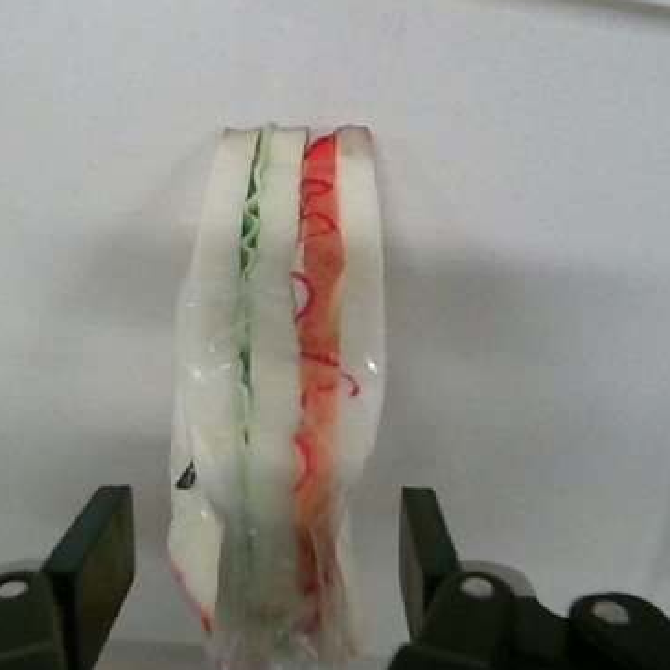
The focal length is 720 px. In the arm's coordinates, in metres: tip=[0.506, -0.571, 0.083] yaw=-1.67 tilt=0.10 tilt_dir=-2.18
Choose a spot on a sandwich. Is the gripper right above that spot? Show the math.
Sandwich: pixel (280, 389)
Spot straight below the gripper: (270, 516)
Error right in the picture ≈ 0.003 m
Error up in the picture ≈ 0.026 m
Picture right, in the arm's axes = (cos(yaw), sin(yaw)) = (cos(-1.67), sin(-1.67)) = (-0.099, -0.995)
Picture up, in the arm's axes = (-sin(yaw), cos(yaw)) = (0.995, -0.099)
Move = error right × picture right + error up × picture up = 0.003 × (-0.099, -0.995) + 0.026 × (0.995, -0.099) = (0.026, -0.006) m
Goal = tip + move = (0.506, -0.571) + (0.026, -0.006) = (0.532, -0.577) m
Length of the move = √(0.026² + (-0.006)²) = 0.027 m
Lined up (within 0.02 m)? 0.027 ≥ 0.02, so no
